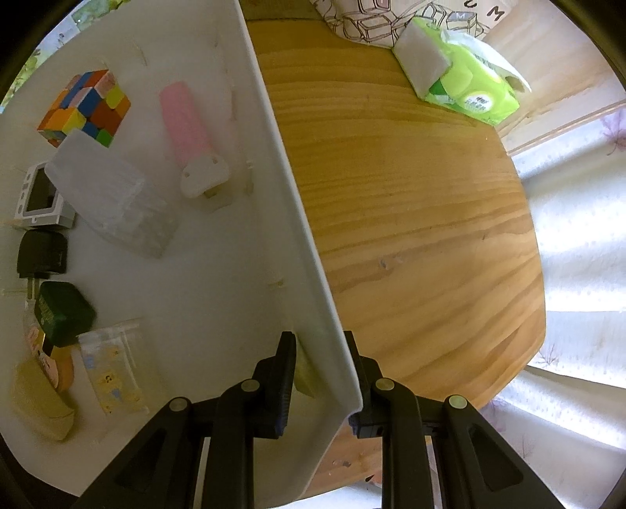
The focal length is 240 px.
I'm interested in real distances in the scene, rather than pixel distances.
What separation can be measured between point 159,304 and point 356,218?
0.502ft

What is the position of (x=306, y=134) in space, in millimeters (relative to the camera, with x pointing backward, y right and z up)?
(-167, -9, 113)

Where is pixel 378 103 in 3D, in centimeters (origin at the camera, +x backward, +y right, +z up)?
(-18.6, 6.0, 17.0)

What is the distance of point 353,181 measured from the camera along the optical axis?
17.6 cm

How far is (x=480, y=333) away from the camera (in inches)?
8.30

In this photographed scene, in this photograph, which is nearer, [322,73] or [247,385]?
[247,385]

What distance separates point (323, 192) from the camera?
170mm

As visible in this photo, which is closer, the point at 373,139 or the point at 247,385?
the point at 247,385

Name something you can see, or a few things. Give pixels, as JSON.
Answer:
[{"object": "white bin", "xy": [300, 250]}, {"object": "green tissue pack", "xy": [469, 84]}]

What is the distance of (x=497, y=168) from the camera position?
0.230 metres

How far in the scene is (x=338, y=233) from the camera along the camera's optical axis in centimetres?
17.2

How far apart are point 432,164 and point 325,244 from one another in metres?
0.141

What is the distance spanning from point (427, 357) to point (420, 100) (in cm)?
27.4

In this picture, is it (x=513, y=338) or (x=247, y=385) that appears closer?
(x=247, y=385)

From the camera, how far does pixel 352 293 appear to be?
6.84 inches

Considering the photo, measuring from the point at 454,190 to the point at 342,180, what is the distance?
12.5 centimetres

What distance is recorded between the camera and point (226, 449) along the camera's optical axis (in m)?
0.048

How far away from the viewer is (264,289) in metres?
0.150
